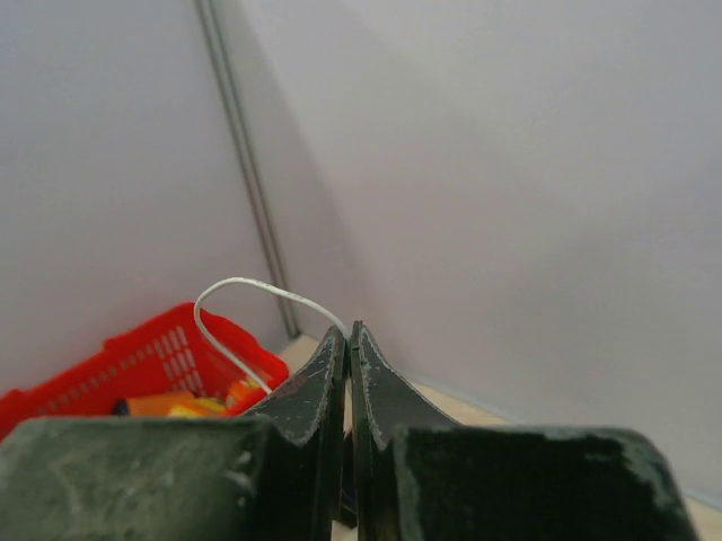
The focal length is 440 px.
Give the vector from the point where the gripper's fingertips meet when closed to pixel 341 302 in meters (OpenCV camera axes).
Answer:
(-0.038, 0.041, 0.806)

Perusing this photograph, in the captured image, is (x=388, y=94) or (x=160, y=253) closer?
(x=388, y=94)

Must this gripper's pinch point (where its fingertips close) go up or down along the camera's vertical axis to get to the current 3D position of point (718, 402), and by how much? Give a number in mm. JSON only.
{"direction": "down", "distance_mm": 145}

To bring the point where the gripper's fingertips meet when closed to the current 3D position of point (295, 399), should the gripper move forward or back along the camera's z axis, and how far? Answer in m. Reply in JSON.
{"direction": "back", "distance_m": 0.064}

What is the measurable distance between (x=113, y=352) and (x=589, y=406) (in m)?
0.775

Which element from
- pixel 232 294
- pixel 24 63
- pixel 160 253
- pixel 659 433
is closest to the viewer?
pixel 24 63

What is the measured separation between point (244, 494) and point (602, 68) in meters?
0.563

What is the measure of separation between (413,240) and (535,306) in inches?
8.66

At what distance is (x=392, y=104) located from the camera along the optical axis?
25.54 inches

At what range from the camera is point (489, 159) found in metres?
0.596

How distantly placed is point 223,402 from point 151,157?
1.500ft

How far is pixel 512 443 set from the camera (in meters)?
0.033

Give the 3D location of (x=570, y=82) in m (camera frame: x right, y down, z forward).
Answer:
(0.235, -0.215, 0.492)

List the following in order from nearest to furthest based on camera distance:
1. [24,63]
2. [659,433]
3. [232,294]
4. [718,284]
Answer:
1. [718,284]
2. [24,63]
3. [659,433]
4. [232,294]

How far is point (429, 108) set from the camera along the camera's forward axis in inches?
24.20

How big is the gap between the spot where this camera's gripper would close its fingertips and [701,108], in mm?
480

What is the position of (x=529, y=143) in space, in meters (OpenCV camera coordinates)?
(0.212, -0.164, 0.553)

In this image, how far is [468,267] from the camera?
70.4cm

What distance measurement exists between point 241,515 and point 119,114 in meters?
0.805

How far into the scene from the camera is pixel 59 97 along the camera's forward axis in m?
0.623

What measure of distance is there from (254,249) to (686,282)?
2.525ft

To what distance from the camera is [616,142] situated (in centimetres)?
49.2

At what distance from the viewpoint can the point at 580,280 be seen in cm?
59.7

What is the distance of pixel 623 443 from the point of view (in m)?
0.033

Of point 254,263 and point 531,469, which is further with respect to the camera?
point 254,263

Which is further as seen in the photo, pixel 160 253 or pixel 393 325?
pixel 393 325

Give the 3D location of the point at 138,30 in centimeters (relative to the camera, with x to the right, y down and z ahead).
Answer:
(-34.8, -38.1, 68.4)
